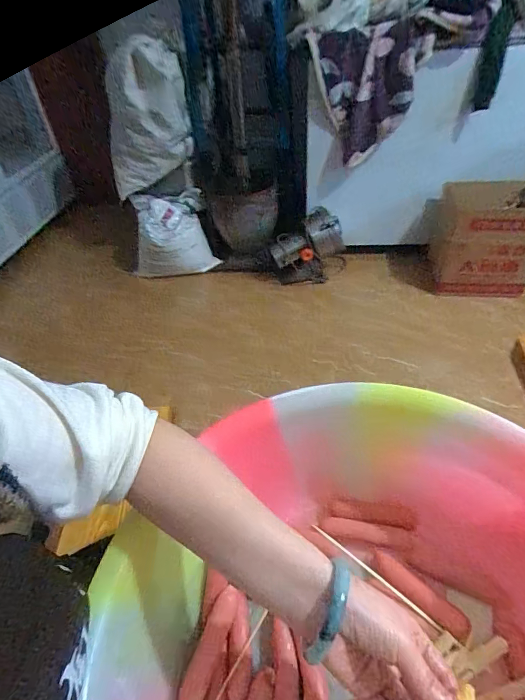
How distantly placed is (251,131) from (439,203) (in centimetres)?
83.0

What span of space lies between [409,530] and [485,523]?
3.19 inches

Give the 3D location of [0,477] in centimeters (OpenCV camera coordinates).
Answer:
(-15.1, 7.3, 22.3)

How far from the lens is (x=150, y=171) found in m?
1.654

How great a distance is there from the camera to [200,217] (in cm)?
175.7

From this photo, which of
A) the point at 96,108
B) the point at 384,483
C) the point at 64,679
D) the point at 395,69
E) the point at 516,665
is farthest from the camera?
the point at 96,108

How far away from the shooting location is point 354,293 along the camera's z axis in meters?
1.604

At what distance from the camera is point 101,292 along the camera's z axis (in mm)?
1874

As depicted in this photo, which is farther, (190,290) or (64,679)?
(190,290)

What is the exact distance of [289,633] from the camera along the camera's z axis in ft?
1.300

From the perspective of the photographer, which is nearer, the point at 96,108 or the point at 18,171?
the point at 96,108

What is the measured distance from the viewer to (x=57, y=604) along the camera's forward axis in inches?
9.93

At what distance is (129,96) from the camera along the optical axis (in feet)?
4.840

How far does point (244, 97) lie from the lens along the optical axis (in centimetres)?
152.6

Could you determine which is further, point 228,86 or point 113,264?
point 113,264

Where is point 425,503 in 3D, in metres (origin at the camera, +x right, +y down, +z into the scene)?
(0.182, 0.171, 0.433)

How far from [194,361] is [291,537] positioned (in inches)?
50.96

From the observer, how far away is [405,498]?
0.444m

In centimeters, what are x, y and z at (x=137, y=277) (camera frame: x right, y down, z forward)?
(-61.5, -35.6, 190.3)

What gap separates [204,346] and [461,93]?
1.440 m

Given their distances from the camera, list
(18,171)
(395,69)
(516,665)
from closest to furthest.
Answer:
(516,665) < (395,69) < (18,171)

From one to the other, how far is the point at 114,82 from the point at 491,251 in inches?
60.90

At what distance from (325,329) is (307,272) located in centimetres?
31.4
